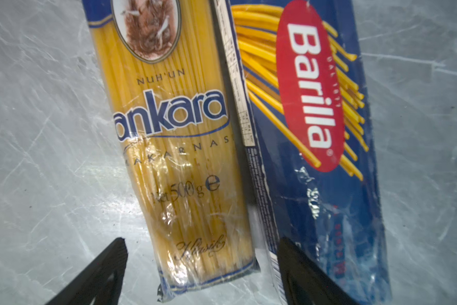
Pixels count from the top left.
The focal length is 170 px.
### Next target the dark blue Barilla bag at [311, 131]: what gripper-frame move gets the fingertips there (millimetres)? Roughly is fine. Just the number. Count right and down and forward as positive.
55, -54, 23

